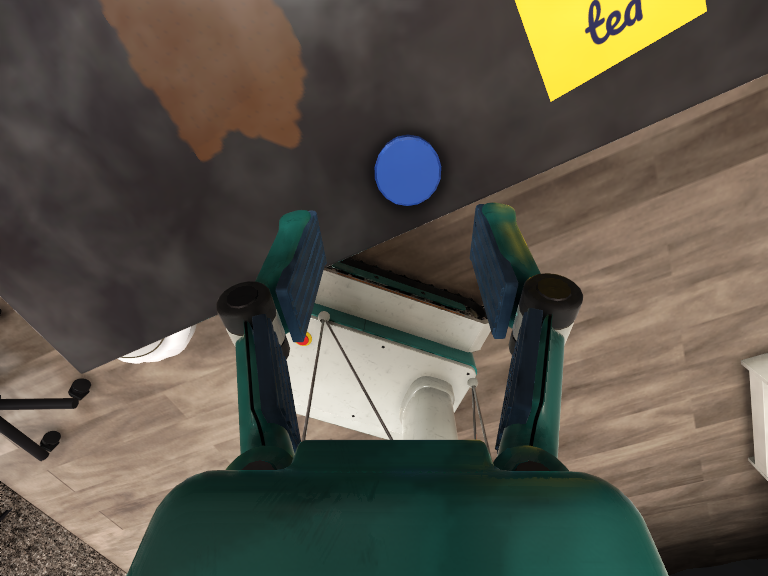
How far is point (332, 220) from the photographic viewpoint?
0.705 feet

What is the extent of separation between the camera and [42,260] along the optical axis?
23.6cm

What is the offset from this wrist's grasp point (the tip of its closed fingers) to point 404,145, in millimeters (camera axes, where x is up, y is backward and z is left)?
(57, -46, -5)

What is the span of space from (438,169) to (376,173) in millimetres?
31

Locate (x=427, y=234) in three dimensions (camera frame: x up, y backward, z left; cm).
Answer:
(14.8, -102.9, -12.0)

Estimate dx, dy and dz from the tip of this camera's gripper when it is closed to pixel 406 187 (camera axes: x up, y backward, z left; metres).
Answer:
(0.038, -0.055, -0.007)

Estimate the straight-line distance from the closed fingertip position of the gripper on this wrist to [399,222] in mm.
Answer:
82

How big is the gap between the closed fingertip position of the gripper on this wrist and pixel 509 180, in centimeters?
10.1

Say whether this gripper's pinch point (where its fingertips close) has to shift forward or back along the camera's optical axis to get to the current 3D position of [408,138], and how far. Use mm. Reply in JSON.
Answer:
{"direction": "forward", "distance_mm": 45}

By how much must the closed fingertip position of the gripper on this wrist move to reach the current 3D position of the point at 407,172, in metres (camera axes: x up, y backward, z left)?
(0.045, -0.052, -0.007)

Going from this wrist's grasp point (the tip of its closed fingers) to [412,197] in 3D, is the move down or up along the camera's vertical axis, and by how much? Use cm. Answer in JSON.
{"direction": "up", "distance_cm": 3.4}

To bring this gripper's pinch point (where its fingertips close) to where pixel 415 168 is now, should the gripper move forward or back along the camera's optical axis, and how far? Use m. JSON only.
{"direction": "forward", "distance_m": 0.050}

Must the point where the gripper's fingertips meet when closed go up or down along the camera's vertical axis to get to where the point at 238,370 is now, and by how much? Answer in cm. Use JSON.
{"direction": "down", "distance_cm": 3.4}

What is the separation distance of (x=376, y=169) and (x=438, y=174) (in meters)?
0.03

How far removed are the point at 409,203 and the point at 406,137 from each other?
3.2cm

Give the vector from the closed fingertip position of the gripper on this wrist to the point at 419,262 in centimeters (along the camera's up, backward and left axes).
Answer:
(6.0, -93.2, -9.7)

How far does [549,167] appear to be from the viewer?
0.20 meters

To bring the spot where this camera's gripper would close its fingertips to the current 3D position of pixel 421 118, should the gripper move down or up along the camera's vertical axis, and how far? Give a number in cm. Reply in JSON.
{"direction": "up", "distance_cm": 7.3}

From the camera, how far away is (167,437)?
145.4 centimetres

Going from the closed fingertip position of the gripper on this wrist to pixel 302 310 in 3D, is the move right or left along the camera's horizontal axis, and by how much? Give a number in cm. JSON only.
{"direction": "left", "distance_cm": 3.0}
